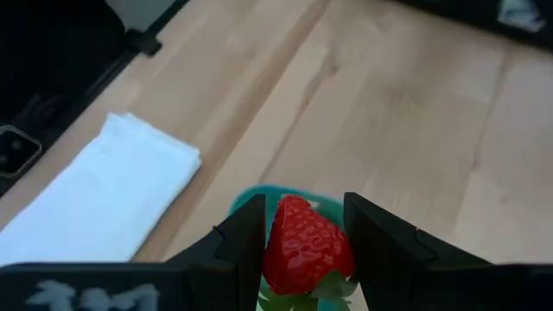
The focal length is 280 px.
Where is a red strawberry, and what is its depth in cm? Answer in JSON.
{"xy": [308, 250], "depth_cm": 8.4}
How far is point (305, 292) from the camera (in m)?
0.084
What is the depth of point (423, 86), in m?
0.333
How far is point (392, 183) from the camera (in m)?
0.286
